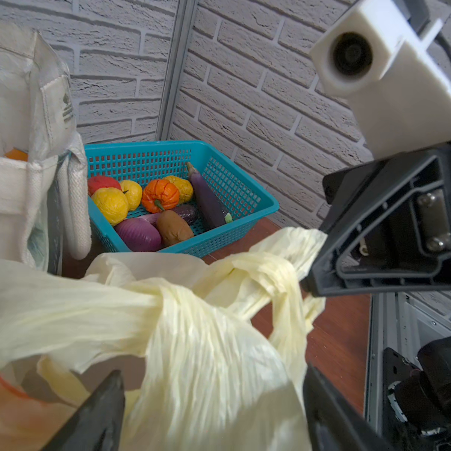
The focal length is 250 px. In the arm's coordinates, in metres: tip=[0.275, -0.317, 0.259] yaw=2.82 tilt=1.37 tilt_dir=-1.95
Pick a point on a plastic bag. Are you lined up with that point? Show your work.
Plastic bag: at (217, 397)
Spot straight below the gripper: (212, 381)
Error right in the image ≈ 0.001 m
Error up in the image ≈ -0.006 m
Image right, in the arm's axes = (cos(yaw), sin(yaw)) = (cos(2.82), sin(2.82)) = (-0.949, 0.316)
Image up, in the arm's axes = (-sin(yaw), cos(yaw)) = (-0.316, -0.949)
Move = error right · image right + error up · image up = 0.001 · (-0.949, 0.316) + (-0.006) · (-0.316, -0.949) = (0.001, 0.006) m
New position = tip + move = (0.275, -0.317) + (0.001, 0.006) = (0.276, -0.311) m
Length of the move = √(0.001² + 0.006²) = 0.006 m
Lined up (within 0.02 m)? 0.006 < 0.02, so yes
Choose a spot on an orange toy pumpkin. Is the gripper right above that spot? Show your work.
Orange toy pumpkin: at (159, 198)
Spot straight below the gripper: (212, 381)
Error right in the image ≈ -0.053 m
Error up in the image ≈ 0.397 m
Image right, in the arm's axes = (cos(yaw), sin(yaw)) = (cos(2.82), sin(2.82)) = (-0.949, 0.316)
Image up, in the arm's axes = (-sin(yaw), cos(yaw)) = (-0.316, -0.949)
Move = error right · image right + error up · image up = -0.053 · (-0.949, 0.316) + 0.397 · (-0.316, -0.949) = (-0.075, -0.394) m
New position = tip + move = (0.275, -0.317) + (-0.075, -0.394) = (0.200, -0.711) m
Length of the move = √((-0.075)² + (-0.394)²) = 0.401 m
Lined up (within 0.02 m)? 0.401 ≥ 0.02, so no
